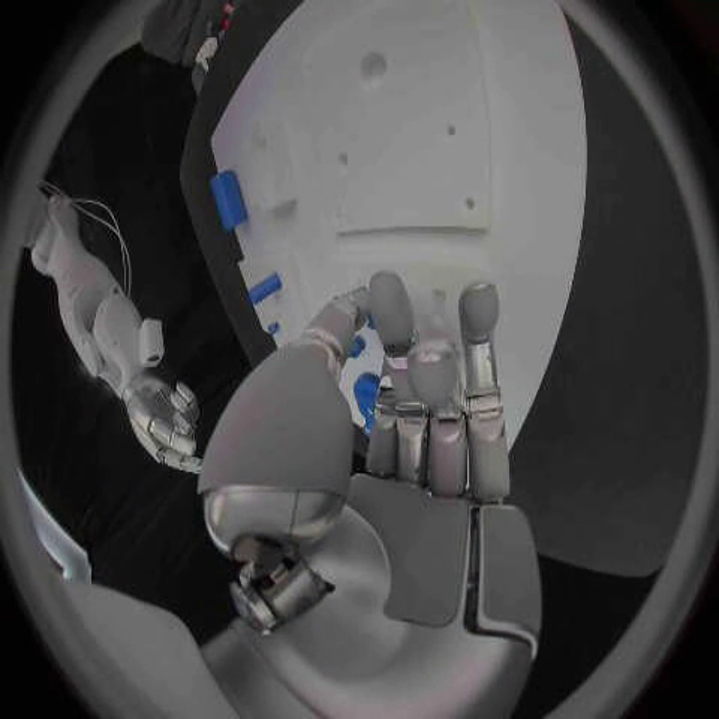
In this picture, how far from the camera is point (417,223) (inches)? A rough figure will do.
4 in.
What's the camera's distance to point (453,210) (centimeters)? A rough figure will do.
9 cm from the camera.
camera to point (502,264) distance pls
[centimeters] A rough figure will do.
Point (502,264) sits about 10 cm away.
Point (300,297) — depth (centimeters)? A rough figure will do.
Depth: 21 cm.
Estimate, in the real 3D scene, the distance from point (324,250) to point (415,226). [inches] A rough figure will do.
That's roughly 3 in.
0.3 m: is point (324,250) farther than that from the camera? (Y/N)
N.
